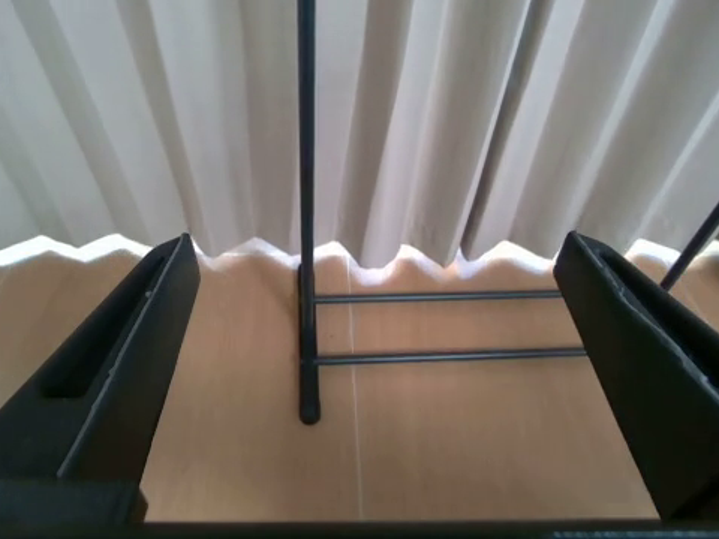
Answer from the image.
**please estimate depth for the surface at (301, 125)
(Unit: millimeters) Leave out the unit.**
709

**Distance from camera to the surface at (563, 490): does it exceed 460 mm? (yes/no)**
yes

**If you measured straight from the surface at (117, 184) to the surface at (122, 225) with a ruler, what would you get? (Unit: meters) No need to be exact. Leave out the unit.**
0.13

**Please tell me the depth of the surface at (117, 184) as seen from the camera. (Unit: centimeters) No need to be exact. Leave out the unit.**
106

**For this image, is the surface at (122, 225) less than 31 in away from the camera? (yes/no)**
no

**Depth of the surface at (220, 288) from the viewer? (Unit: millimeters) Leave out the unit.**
1167

